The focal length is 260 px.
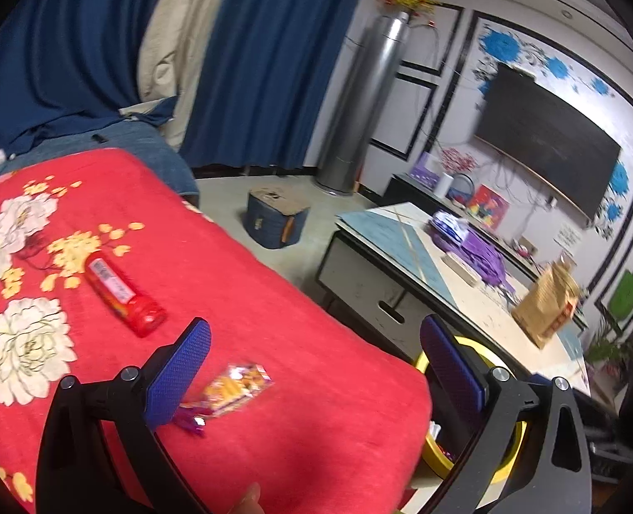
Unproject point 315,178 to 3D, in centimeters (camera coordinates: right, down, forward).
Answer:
(-0.9, -75.2, 239.1)

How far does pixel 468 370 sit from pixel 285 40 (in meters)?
2.047

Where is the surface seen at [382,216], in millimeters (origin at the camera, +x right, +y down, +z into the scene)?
(262, -159, 982)

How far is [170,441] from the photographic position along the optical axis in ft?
0.351

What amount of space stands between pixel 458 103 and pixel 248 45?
5.621 ft

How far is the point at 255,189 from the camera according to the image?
4.216ft

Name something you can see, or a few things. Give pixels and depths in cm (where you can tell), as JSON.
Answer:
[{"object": "red tube", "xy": [124, 296], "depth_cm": 15.5}, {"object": "blue box", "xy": [275, 220], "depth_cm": 121.7}, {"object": "yellow-rimmed bin", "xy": [433, 452], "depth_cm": 20.5}, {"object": "brown paper bag", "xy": [546, 307]}, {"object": "small purple wrapper", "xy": [193, 422], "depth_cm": 12.2}, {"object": "orange snack wrapper", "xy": [234, 388], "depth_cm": 15.3}]

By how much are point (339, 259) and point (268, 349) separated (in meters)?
0.680

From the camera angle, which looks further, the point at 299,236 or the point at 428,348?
the point at 299,236

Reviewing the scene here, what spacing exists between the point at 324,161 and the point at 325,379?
228.3 cm

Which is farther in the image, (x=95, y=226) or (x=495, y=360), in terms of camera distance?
(x=495, y=360)

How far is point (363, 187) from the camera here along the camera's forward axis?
2502mm

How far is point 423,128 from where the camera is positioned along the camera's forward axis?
6.337ft

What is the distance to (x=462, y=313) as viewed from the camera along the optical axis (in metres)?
0.616

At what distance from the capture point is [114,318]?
0.517 feet

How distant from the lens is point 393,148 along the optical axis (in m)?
2.176

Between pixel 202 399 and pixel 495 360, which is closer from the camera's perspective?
pixel 202 399

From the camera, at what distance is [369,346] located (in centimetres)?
25.5
